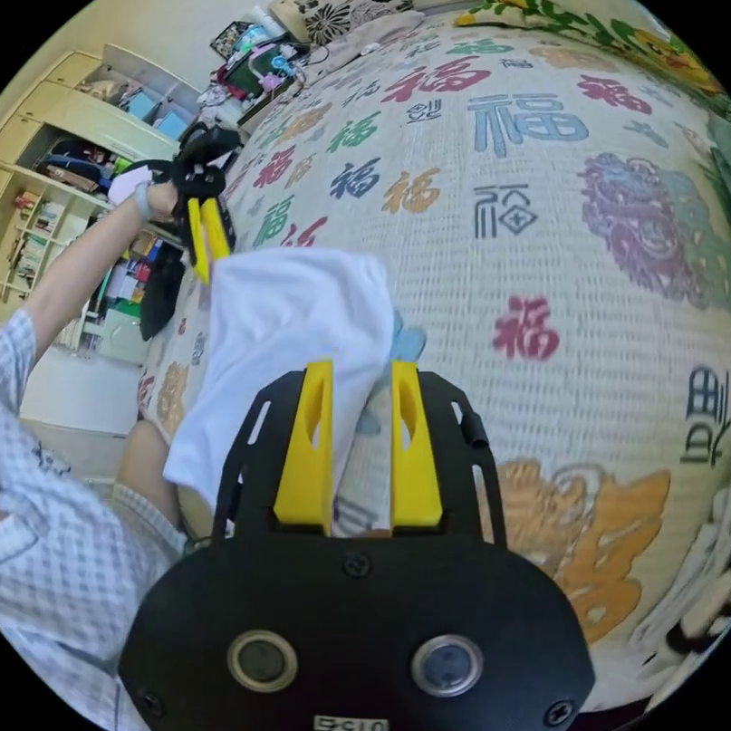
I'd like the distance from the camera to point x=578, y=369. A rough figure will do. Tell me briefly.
The camera is separated from point x=578, y=369 by 4 in.
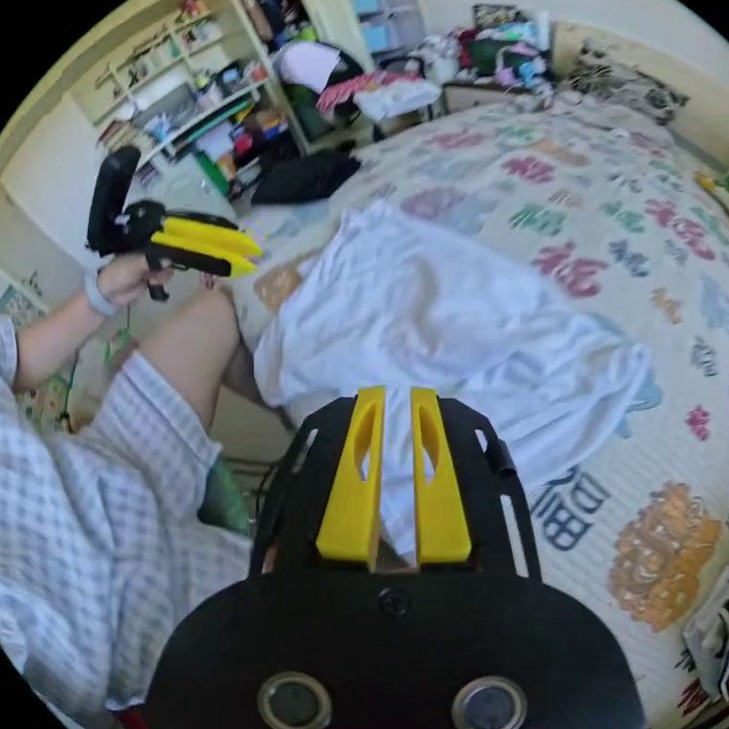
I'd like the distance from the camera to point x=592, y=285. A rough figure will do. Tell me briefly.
The camera is separated from point x=592, y=285 by 10 in.
